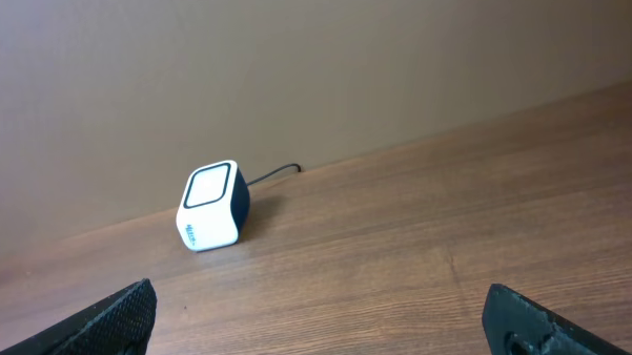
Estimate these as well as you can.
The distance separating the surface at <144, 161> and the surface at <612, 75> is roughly 83.6 centimeters.
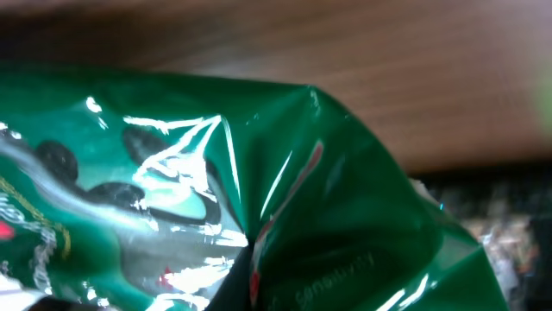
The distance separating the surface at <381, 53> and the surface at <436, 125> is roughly 6.7 centimeters.
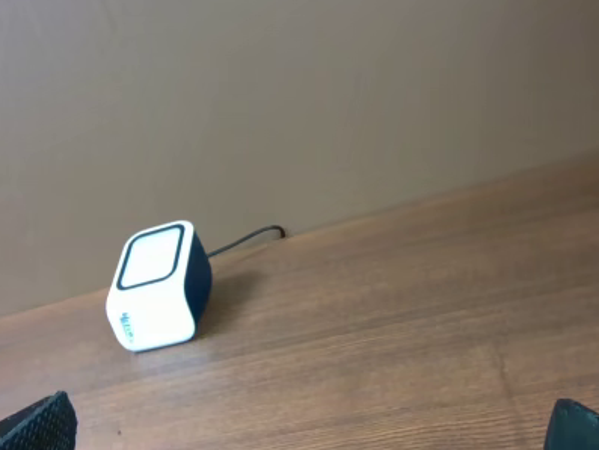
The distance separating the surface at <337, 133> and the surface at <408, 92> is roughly 9.4 centimeters.
